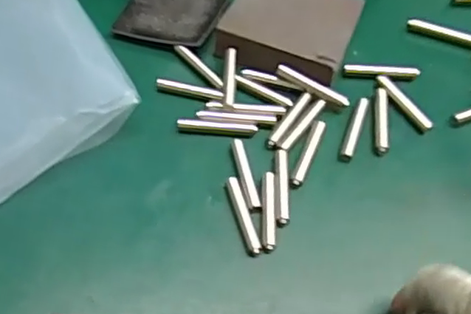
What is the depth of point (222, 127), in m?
0.351
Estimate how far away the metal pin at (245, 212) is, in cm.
32.5
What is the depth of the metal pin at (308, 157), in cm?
34.5
